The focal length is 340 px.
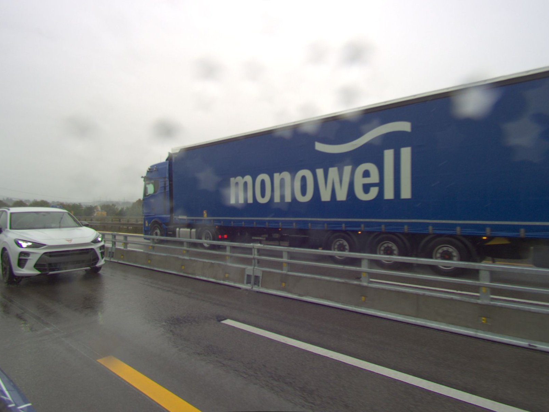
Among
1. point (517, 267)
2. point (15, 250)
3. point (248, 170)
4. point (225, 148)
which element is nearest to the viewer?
point (517, 267)

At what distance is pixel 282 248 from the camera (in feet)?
19.4

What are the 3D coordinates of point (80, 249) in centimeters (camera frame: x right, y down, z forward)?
(-488, 105, 853)

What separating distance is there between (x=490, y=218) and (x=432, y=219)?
1.09 meters

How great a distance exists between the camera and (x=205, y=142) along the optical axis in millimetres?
12822

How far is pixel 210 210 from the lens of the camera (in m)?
12.7

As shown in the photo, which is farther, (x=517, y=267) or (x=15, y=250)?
(x=15, y=250)

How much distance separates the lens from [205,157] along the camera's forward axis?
12808 mm

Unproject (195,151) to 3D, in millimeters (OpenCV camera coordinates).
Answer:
(-3033, -2015, 13086)

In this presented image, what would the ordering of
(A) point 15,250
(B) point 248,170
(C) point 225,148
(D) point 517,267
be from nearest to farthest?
1. (D) point 517,267
2. (A) point 15,250
3. (B) point 248,170
4. (C) point 225,148

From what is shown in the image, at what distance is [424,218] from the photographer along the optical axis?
7697 mm

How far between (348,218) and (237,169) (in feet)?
14.5

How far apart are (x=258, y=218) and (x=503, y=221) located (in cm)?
656

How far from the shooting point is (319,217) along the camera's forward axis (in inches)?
375

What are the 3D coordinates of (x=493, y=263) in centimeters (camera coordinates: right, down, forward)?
(245, 62, 388)

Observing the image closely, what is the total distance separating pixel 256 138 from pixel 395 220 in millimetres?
5078

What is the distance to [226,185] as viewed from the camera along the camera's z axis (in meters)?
11.7

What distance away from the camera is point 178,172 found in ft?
46.6

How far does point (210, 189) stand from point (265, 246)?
6896 mm

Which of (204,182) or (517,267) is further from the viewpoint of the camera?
(204,182)

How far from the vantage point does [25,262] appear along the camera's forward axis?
298 inches

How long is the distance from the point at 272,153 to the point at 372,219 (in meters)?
3.76

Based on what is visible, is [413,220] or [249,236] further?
[249,236]
